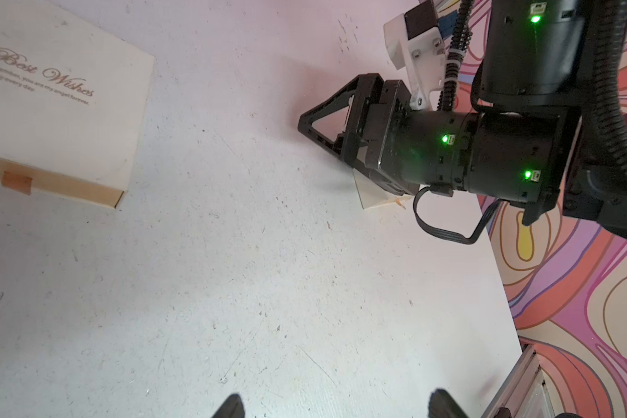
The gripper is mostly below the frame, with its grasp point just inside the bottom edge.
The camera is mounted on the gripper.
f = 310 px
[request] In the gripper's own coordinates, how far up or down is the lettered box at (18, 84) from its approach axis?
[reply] up 8.2 cm
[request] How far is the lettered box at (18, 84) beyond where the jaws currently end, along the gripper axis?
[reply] approx. 10.6 cm
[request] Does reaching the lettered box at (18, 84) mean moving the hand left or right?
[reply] left
